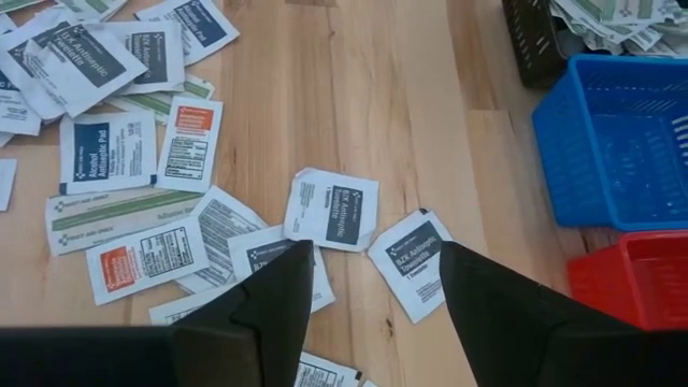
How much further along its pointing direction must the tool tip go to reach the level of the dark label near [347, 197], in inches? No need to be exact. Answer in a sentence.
Depth-wise, along the approach, the dark label near [347, 197] lies in front of the fingers by 5in.

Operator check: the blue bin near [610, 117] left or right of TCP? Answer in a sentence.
In the photo, the blue bin near [610, 117] is found to the right of the gripper.

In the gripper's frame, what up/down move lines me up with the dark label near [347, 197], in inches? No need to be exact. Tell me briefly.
Move the gripper 1in down.

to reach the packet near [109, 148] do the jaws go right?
no

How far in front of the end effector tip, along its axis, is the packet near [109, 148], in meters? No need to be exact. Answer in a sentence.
The fingertips would come level with the packet near [109, 148] after a forward move of 0.11m.

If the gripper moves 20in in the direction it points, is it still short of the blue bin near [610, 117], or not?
no

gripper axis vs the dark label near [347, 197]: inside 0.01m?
no

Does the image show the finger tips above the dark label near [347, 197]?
No.

